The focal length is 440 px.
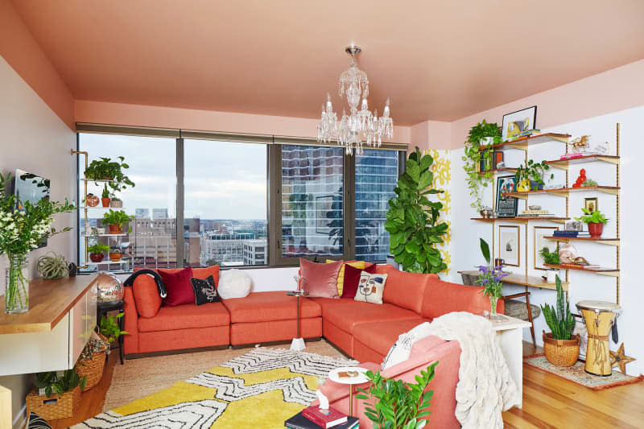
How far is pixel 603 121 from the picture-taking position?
4078mm

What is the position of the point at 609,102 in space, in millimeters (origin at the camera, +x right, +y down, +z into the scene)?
(2634, -1024, 4000)

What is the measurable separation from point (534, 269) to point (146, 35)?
173 inches

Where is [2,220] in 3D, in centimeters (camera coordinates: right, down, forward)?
(-149, 3, 204)

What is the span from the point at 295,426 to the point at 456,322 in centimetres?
112

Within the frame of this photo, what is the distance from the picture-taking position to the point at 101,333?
3898 mm

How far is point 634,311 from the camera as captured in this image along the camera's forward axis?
3812mm

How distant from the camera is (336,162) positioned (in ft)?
20.3

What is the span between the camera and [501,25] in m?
3.01

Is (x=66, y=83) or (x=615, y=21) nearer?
(x=615, y=21)

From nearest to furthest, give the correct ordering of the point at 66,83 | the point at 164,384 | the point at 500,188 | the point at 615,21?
the point at 615,21
the point at 164,384
the point at 66,83
the point at 500,188

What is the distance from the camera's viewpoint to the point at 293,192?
595 cm

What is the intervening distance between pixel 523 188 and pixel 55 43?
454 cm

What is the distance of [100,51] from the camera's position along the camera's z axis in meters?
3.52

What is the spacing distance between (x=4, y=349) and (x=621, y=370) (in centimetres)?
457

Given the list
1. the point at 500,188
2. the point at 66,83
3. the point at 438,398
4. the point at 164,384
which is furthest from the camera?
the point at 500,188

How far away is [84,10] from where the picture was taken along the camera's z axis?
2.82m

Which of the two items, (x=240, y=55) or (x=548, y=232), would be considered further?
(x=548, y=232)

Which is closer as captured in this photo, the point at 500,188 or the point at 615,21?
the point at 615,21

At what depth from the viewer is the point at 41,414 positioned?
9.50 feet

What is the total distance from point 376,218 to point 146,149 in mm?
3208

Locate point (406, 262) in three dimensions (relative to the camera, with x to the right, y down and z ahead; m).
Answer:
(1.10, 0.62, 5.64)

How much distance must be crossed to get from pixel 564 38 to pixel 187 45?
2.84 meters
